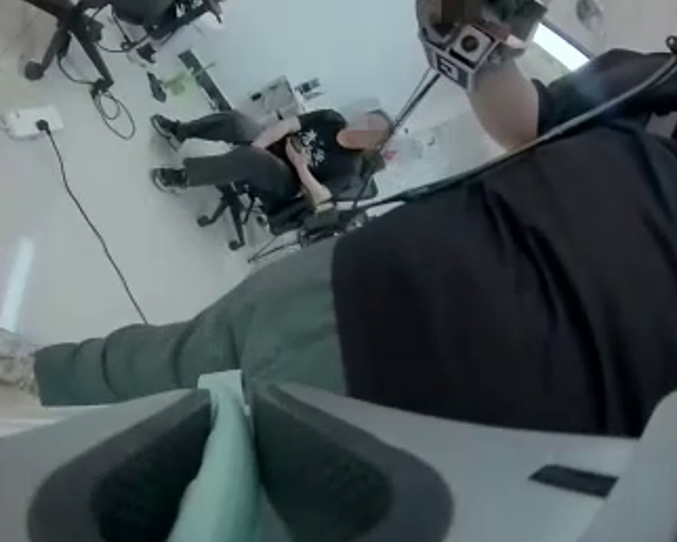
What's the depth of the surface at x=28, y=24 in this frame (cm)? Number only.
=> 99.5
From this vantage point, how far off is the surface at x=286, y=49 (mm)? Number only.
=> 4633
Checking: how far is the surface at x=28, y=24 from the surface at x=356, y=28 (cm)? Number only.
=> 488.3
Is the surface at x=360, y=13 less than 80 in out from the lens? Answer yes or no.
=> no
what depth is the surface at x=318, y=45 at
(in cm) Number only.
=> 467.9
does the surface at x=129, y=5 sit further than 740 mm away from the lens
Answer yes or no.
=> yes
